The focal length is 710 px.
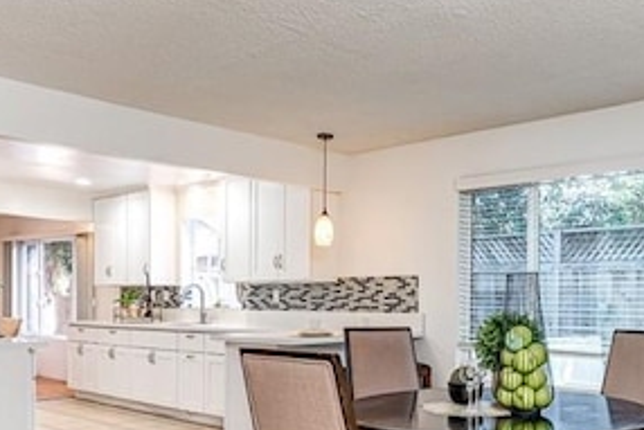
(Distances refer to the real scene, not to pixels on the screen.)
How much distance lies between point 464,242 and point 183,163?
77.4 inches

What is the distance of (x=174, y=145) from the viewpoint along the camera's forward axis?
4.95m

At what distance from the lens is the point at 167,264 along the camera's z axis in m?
7.40

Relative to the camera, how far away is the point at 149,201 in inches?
294

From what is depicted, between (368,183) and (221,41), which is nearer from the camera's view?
(221,41)

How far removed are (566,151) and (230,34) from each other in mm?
2220

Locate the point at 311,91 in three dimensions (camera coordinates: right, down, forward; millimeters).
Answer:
(-31, -683, 4206)

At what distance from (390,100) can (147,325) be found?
374 cm

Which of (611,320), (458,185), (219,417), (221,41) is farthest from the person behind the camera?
(219,417)

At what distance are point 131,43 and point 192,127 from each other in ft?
4.85

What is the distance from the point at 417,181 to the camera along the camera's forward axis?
538 cm

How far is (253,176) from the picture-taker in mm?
5409

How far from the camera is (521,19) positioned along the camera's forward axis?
3000 mm

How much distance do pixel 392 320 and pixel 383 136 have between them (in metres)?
1.37

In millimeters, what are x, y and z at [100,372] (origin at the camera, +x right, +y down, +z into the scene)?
(-2187, 1615, 7520)

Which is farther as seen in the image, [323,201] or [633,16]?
[323,201]

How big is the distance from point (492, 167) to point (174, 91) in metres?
2.07

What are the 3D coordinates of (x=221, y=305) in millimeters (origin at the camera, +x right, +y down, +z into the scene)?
(-932, 888, 7089)

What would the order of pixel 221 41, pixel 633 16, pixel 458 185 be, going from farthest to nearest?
pixel 458 185, pixel 221 41, pixel 633 16

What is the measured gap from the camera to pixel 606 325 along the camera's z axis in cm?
415

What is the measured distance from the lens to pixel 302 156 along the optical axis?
5703mm

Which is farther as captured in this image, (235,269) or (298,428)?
(235,269)

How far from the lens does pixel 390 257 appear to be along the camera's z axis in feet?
18.1
